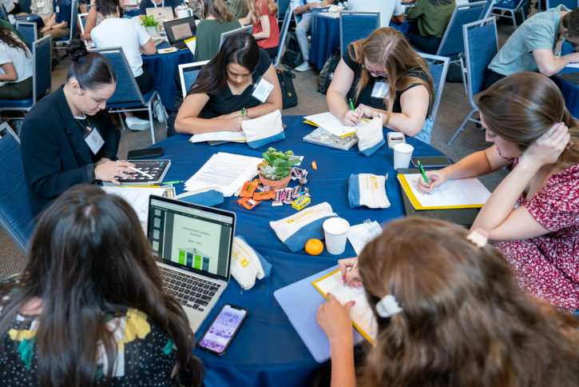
please estimate depth for point (27, 317)
Use centimetres. Answer: 84.9 cm
Give an estimate of the distance between the smartphone at (223, 329) and the laptop keyboard at (188, 289). Use centimetres. Answer: 17.0 cm
If I'm looking through this camera, how far away is the printed document at (349, 295)? Use centimetres. Answer: 112.7 cm
Can you tell if point (370, 140) is closer to the camera than the laptop keyboard? Return a boolean. Answer: false
hey which is further back, point (31, 133) or point (366, 324) Answer: point (31, 133)
From the camera's point of view, is the silver laptop at (192, 253) more than 200 cm away? Return a boolean. Answer: false
Less than 200 cm between the lens and the smartphone at (223, 329)? Return a boolean. Answer: true
